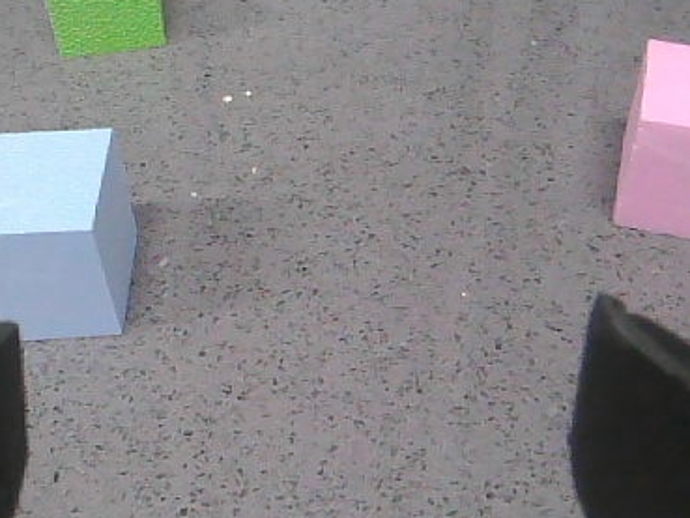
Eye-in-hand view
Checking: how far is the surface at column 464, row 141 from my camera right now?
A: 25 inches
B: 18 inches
B
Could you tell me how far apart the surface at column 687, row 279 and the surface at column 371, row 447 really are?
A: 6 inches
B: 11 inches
A
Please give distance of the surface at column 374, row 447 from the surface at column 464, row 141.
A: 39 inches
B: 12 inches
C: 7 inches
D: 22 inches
C
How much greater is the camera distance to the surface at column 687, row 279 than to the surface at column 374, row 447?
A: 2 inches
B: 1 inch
A
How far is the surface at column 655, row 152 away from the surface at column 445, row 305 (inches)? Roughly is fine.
4 inches
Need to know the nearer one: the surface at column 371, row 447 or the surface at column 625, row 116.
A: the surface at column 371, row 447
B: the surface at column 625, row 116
A
